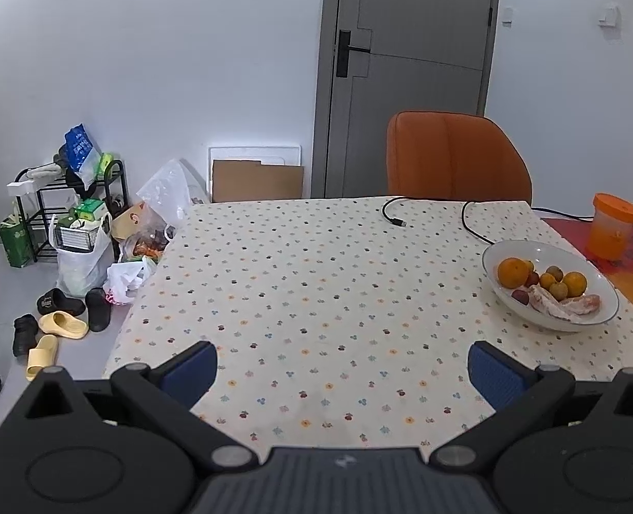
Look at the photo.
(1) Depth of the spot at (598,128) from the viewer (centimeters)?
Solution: About 101.5 cm.
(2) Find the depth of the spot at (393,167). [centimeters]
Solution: 77.8 cm from the camera.
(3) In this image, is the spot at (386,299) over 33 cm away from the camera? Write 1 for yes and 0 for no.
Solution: 1
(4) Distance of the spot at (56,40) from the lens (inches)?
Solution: That's 55.5 in.
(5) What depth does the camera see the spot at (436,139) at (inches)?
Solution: The camera is 33.9 in from the spot at (436,139).
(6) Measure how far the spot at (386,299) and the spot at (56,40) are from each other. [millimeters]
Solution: Looks like 2092 mm.
